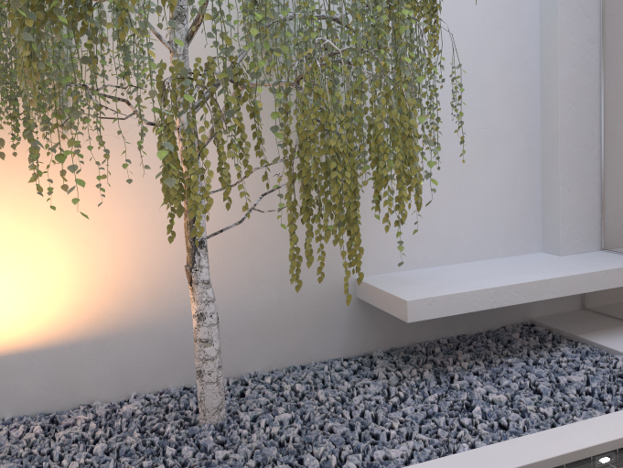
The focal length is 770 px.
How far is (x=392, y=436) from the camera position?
2.95 meters

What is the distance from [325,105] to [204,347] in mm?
1314

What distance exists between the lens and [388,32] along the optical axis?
281 cm

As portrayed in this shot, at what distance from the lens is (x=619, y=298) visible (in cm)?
414

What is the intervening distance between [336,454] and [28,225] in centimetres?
172

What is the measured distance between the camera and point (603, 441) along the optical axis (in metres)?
2.58

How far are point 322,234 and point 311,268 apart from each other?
18cm

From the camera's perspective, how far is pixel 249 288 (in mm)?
3908

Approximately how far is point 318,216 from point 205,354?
3.60 ft

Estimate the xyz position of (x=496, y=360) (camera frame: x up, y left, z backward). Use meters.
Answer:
(-0.63, -0.93, -3.74)

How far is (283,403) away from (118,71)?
64.6 inches

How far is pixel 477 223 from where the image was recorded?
13.9 ft

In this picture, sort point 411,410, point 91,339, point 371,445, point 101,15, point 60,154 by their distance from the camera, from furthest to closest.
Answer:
point 91,339
point 60,154
point 411,410
point 371,445
point 101,15

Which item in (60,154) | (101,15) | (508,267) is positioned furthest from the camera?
(508,267)

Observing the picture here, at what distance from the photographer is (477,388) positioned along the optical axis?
10.9ft

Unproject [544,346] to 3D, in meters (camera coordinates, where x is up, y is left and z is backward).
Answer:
(-0.60, -1.24, -3.92)

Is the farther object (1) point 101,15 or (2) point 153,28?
(2) point 153,28

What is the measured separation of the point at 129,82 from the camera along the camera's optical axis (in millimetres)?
2689

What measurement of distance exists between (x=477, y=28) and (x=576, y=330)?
174 cm

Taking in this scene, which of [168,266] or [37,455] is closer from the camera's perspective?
[37,455]

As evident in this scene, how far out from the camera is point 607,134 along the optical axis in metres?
4.13

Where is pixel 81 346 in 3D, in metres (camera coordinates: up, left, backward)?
(-0.51, 0.99, -3.73)

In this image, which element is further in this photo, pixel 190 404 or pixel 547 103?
pixel 547 103
